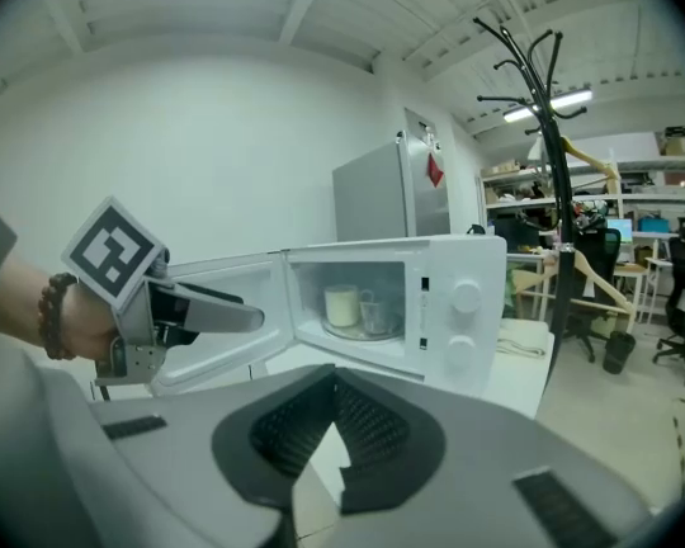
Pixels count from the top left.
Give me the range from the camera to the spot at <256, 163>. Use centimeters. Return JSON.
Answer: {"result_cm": 93.9}
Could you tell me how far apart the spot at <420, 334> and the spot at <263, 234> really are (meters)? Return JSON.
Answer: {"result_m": 0.975}
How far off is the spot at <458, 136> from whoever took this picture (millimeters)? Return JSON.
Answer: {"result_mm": 2158}
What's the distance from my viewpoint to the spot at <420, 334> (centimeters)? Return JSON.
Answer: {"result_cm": 30.2}
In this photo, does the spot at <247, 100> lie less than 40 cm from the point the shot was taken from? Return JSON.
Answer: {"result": false}
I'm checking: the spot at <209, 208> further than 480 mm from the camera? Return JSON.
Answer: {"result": true}
